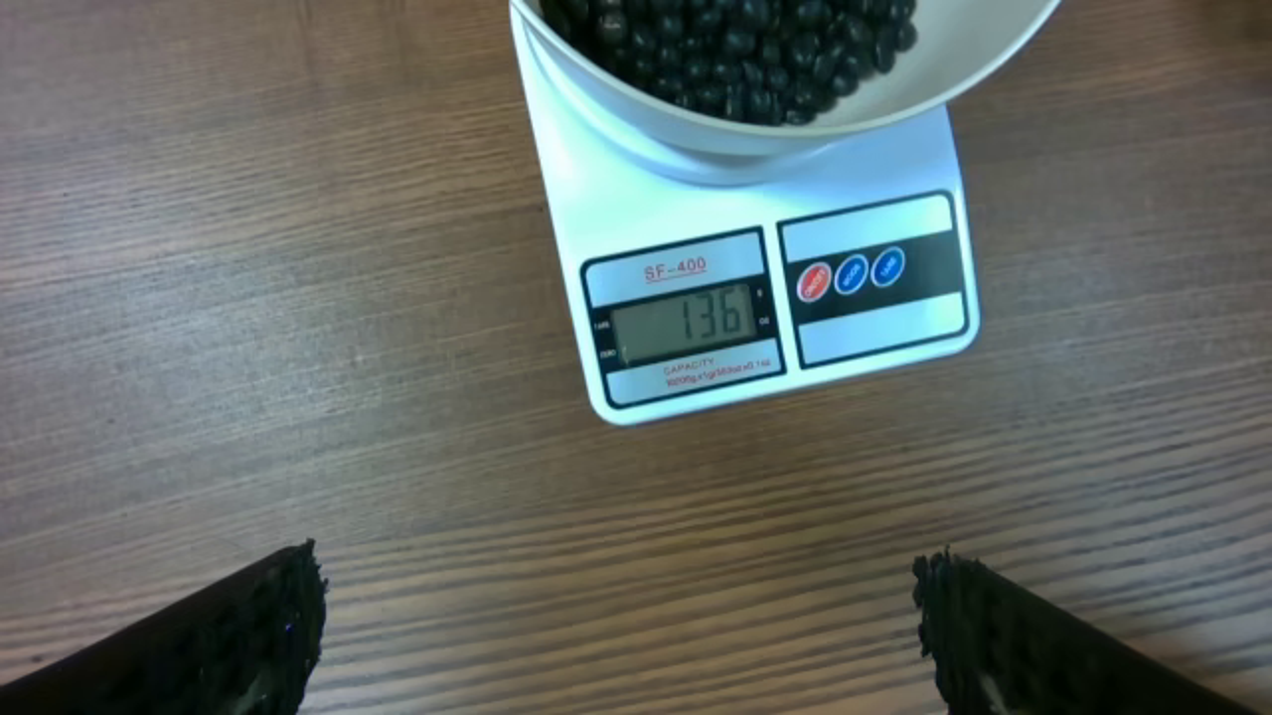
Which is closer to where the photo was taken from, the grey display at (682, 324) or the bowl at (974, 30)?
The bowl.
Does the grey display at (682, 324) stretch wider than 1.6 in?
No.
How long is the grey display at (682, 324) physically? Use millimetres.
Approx. 50 mm.
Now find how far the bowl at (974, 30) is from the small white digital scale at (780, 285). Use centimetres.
Approx. 9.7 cm.
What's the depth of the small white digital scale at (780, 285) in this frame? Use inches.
Approx. 9.3 in.
